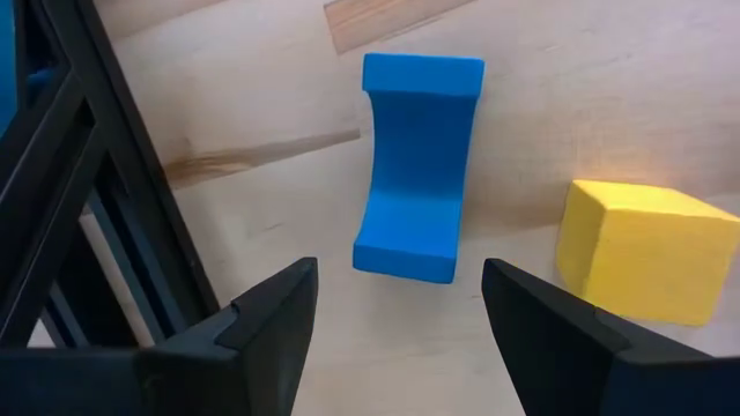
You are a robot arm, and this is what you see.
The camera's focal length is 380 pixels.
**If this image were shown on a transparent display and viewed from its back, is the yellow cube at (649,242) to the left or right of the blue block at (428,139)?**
left

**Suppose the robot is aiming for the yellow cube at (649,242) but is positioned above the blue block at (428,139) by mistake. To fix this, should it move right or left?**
right

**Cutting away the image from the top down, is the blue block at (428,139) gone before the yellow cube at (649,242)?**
yes

